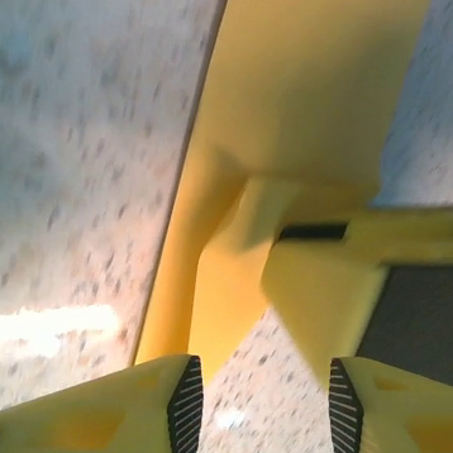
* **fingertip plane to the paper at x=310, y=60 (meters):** 0.090
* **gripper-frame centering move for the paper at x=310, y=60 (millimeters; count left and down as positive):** (-13, -41)
